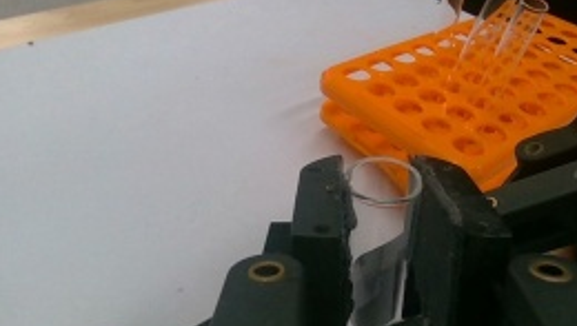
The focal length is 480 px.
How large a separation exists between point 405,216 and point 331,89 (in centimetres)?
21.5

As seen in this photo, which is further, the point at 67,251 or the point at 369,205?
the point at 67,251

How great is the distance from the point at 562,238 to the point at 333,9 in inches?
16.70

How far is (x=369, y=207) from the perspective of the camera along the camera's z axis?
93mm

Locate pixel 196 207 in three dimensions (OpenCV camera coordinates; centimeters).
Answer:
(-5.2, 2.6, 28.0)

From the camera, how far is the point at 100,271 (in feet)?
0.798

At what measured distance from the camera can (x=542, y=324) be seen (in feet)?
0.192

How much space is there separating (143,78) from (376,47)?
20.7 centimetres

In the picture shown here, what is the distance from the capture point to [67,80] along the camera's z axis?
1.226ft

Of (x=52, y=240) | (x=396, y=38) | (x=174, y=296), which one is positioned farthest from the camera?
(x=396, y=38)

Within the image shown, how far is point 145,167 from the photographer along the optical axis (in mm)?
305

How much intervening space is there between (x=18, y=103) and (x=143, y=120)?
8.7 cm

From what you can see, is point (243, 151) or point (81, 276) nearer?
point (81, 276)

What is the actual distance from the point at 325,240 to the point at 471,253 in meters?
0.024

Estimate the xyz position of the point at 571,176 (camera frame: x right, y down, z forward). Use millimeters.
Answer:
(73, 3, 117)

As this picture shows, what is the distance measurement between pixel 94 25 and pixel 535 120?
40.4 cm

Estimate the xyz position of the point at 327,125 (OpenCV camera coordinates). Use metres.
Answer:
(0.027, -0.025, 0.326)

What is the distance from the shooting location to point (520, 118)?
28.0 centimetres

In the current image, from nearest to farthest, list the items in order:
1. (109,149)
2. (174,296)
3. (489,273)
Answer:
1. (489,273)
2. (174,296)
3. (109,149)

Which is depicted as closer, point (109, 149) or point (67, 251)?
point (67, 251)

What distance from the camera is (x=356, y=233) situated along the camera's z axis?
0.313 ft

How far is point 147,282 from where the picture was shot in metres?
0.239

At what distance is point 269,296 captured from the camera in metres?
0.068
